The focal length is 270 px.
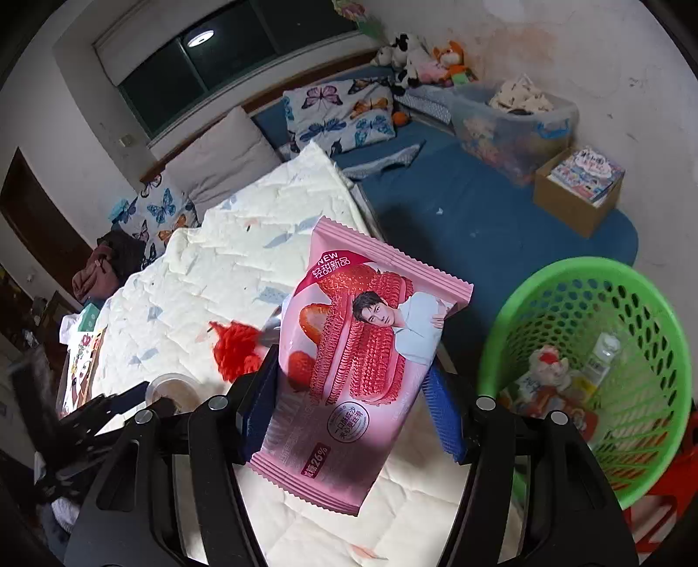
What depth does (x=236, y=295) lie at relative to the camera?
12.49 inches

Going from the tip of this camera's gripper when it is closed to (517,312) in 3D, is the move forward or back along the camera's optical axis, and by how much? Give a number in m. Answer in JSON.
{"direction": "forward", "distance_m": 0.089}

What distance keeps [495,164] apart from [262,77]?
1.863m

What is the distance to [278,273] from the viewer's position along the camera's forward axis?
312 millimetres

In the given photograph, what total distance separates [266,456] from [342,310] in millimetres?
76

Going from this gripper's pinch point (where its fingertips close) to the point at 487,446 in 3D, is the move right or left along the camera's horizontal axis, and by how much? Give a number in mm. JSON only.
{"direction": "right", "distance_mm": 35}

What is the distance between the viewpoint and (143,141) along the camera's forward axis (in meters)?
1.544

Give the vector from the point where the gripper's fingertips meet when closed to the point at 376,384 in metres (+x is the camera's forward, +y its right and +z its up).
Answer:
(-0.029, 0.009, -0.004)

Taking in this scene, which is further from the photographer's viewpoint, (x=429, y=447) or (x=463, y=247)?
(x=463, y=247)

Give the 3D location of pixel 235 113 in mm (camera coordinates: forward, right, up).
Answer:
(1142, -627, 908)

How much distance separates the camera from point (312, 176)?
416mm

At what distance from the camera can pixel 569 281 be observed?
224mm

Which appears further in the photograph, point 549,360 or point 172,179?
point 172,179

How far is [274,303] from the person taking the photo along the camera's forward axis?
11.10 inches

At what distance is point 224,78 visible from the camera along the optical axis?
1550mm

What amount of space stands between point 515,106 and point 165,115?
8.270 ft

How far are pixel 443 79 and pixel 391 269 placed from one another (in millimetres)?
1292

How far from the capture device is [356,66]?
131.8 cm

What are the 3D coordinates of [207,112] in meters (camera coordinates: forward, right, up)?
(1.612, -1.162, 1.358)

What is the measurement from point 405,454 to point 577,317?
287mm

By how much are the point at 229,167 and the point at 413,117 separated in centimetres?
102.4

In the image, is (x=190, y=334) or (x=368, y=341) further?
(x=190, y=334)

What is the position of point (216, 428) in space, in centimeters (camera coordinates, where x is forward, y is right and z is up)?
(6.0, -3.8, -4.1)

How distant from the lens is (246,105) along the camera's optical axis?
1.411m

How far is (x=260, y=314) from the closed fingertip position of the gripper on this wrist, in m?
0.183

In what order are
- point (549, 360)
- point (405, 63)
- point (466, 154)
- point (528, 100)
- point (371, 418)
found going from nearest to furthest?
point (371, 418) → point (549, 360) → point (528, 100) → point (466, 154) → point (405, 63)

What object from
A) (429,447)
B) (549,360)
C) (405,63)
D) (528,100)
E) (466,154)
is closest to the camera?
(429,447)
